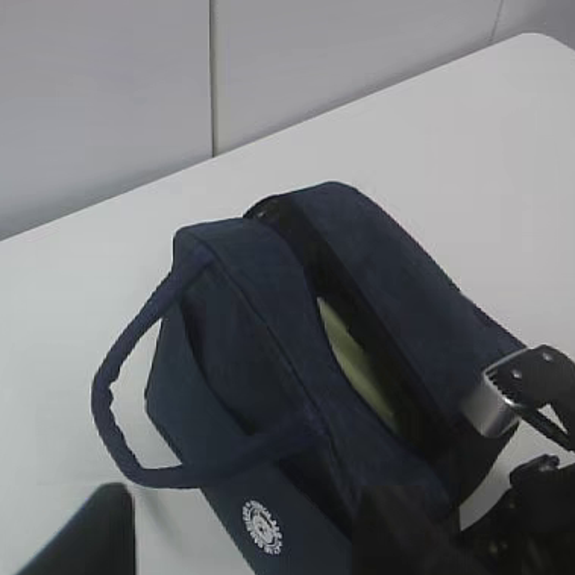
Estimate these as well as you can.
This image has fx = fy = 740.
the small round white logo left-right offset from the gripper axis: Right by 15 mm.
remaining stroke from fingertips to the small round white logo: 266 mm.
